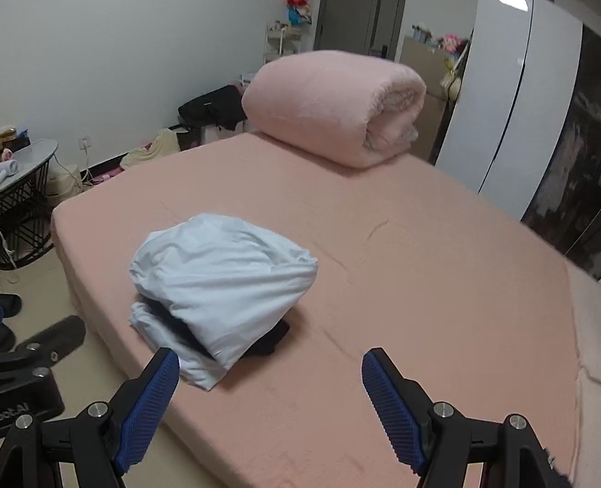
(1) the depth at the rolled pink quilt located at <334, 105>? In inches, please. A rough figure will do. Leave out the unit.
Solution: 36
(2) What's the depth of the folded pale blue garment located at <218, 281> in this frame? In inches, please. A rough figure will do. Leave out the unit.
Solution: 15
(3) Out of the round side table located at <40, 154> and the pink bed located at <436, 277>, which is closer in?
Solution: pink bed
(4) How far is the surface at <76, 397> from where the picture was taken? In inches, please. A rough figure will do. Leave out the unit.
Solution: 26
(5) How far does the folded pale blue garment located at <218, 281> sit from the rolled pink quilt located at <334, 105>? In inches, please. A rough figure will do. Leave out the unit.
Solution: 31
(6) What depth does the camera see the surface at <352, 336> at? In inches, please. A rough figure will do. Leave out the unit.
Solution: 20
